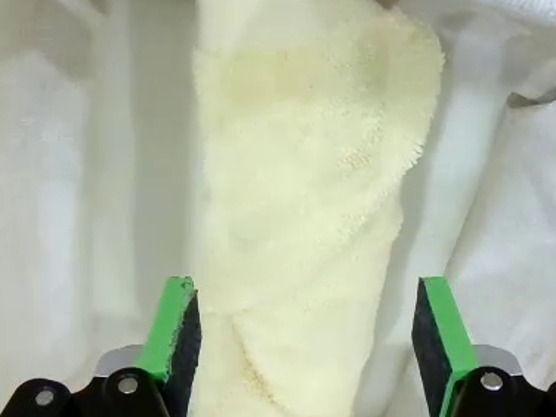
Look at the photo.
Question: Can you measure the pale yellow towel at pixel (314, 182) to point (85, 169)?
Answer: It's about 123 mm.

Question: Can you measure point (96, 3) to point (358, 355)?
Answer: It's about 170 mm.

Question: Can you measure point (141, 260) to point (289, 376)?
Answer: It's about 97 mm.

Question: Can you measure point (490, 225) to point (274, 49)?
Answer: It's about 151 mm.

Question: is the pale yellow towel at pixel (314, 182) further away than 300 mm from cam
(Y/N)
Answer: N

